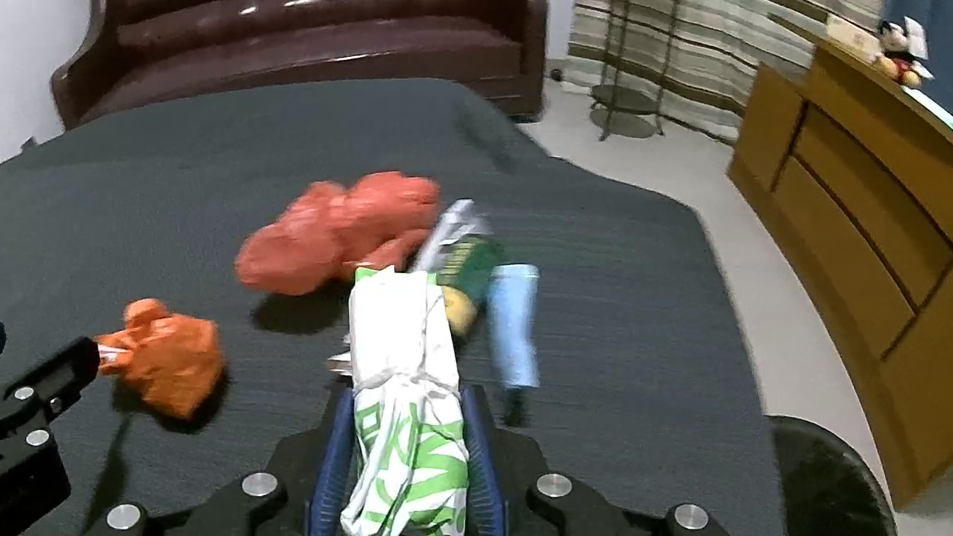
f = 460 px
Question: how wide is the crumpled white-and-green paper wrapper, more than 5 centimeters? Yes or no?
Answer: no

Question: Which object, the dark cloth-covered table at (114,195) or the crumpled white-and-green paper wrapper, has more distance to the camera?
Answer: Of the two, the dark cloth-covered table and the crumpled white-and-green paper wrapper, the farther is the dark cloth-covered table.

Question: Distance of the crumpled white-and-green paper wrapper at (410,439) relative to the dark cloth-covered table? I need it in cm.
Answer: The actual distance between the dark cloth-covered table and the crumpled white-and-green paper wrapper is close to 33.9 centimeters.

